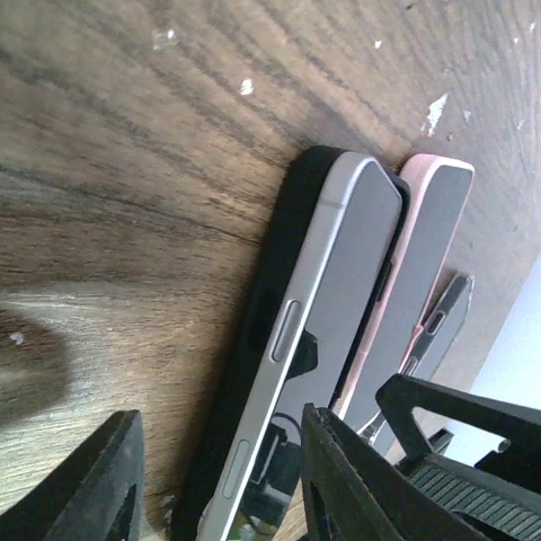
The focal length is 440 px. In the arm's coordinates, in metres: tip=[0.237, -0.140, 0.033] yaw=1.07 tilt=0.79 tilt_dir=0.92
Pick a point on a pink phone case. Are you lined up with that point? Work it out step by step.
Pink phone case: pixel (419, 169)
Spot straight below the gripper: (142, 370)
Error right in the image: about 0.131 m
Error up in the image: about 0.024 m
Image right, in the arm's axes = (cos(yaw), sin(yaw)) = (cos(1.07), sin(1.07)) = (0.480, 0.877)
Image up, in the arm's axes = (-sin(yaw), cos(yaw)) = (-0.877, 0.480)
Move = error right * image right + error up * image up = 0.131 * (0.480, 0.877) + 0.024 * (-0.877, 0.480) = (0.042, 0.126) m
Goal = tip + move = (0.237, -0.140) + (0.042, 0.126) = (0.279, -0.014) m
Distance to move = sqrt(0.042^2 + 0.126^2) = 0.133 m
Lined up (within 0.02 m)? 0.133 >= 0.02, so no
